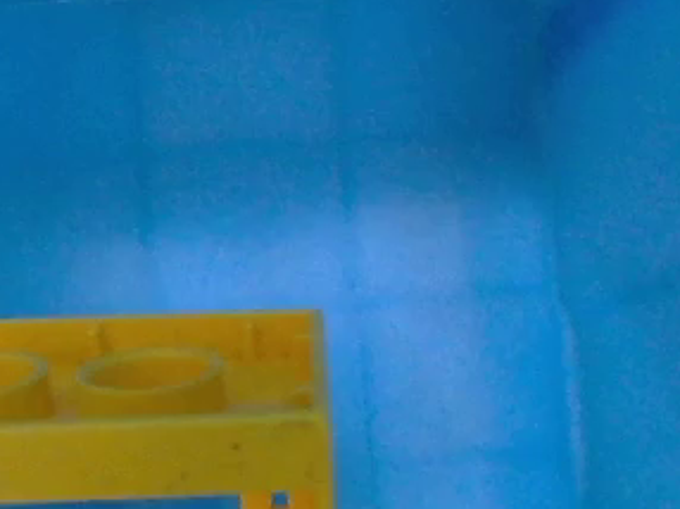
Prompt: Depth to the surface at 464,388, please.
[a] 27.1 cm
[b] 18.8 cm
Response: [b]

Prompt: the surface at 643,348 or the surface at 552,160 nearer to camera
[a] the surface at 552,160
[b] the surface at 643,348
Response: [b]

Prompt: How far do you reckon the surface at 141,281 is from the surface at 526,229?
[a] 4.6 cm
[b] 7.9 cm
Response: [b]

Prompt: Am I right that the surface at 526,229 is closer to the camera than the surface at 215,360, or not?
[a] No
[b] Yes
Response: [a]

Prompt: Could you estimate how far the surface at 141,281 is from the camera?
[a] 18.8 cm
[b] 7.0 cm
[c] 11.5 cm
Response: [a]

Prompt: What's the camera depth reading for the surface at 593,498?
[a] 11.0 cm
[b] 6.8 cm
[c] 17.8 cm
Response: [c]

